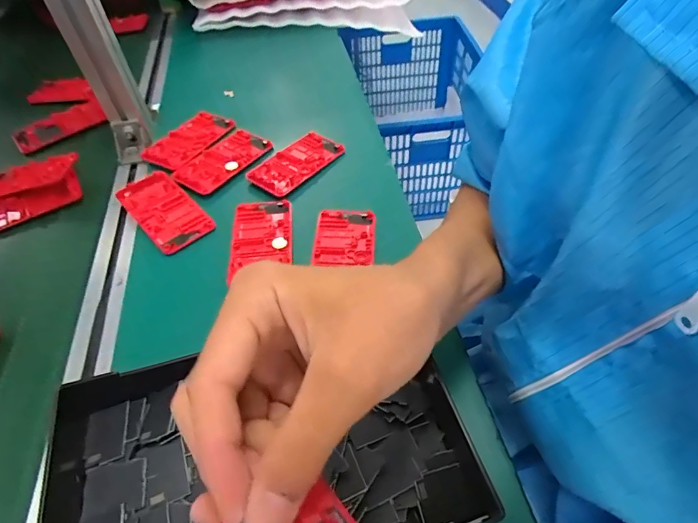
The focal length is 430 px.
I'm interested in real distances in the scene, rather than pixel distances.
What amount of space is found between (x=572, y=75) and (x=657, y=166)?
66 millimetres

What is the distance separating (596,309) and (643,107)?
0.108 metres

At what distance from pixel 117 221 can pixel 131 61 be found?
520mm

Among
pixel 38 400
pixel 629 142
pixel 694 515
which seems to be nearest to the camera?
pixel 629 142

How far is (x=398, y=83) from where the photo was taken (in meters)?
1.775

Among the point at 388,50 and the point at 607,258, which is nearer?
the point at 607,258

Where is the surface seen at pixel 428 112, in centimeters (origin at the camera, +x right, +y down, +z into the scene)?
(35.5, -66.7, 188.8)

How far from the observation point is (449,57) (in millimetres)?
1688

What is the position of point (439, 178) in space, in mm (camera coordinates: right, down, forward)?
(291, -267, 1370)

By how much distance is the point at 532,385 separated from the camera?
28.1 cm

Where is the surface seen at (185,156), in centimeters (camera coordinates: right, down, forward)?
(-20.5, -13.2, 53.3)

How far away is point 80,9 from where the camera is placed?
16.83 inches

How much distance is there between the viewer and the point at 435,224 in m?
1.498

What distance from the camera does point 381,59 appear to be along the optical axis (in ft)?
5.504

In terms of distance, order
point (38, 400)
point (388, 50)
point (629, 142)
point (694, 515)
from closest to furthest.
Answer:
1. point (629, 142)
2. point (694, 515)
3. point (38, 400)
4. point (388, 50)

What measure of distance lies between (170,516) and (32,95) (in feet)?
2.236

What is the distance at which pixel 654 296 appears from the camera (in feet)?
0.697

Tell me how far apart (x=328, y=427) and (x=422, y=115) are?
6.248 ft

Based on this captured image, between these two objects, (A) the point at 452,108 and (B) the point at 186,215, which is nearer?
(B) the point at 186,215

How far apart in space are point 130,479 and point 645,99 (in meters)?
0.364

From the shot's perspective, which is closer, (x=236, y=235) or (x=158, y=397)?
(x=158, y=397)

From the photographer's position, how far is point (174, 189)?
0.490m

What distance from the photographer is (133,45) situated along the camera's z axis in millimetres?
808
